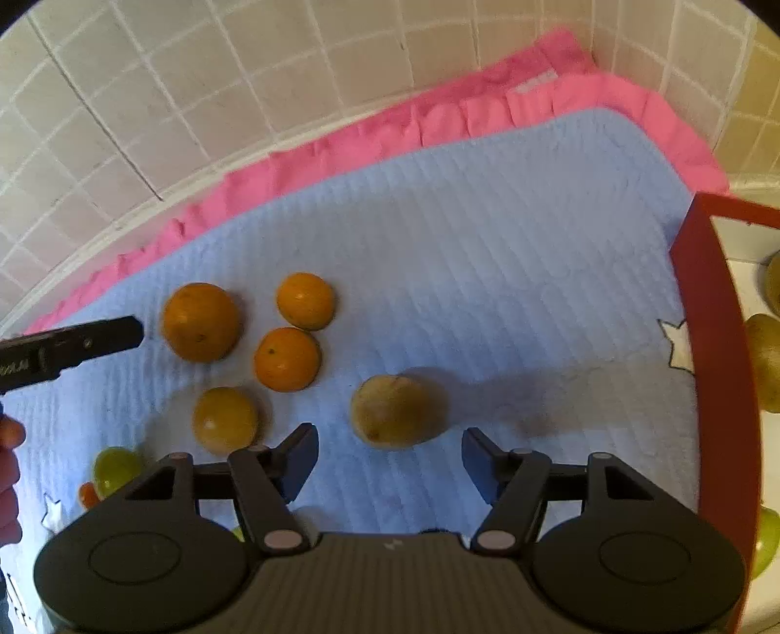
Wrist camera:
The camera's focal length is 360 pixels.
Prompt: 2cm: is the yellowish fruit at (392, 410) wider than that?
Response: yep

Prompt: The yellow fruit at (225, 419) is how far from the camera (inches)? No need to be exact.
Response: Somewhere near 8in.

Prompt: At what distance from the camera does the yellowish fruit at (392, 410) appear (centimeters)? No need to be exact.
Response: Roughly 19cm from the viewpoint.

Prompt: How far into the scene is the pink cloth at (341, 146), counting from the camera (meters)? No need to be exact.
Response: Roughly 0.32m.

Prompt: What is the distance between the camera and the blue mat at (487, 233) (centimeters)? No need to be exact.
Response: It's roughly 26cm from the lens.

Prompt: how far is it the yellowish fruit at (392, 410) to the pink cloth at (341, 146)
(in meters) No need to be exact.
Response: Just about 0.27m.

